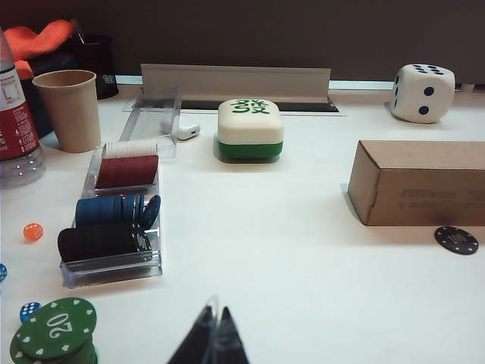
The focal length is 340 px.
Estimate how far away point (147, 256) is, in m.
0.28
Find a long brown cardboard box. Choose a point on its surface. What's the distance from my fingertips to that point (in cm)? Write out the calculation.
Where the fingertips would meet: pixel (215, 321), depth ≈ 9.5 cm
Long brown cardboard box: pixel (422, 183), depth ≈ 33.0 cm
Forward = object depth − fingertip depth = 33.0 − 9.5 = 23.5 cm
Right of the fingertips ≈ 17.5 cm
Down from the fingertips ≈ -3.8 cm
Distance = √(forward² + right² + down²) = √(23.5² + 17.5² + (-3.8)²) = 29.5 cm
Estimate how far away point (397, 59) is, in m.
0.70
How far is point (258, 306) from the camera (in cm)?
26.7
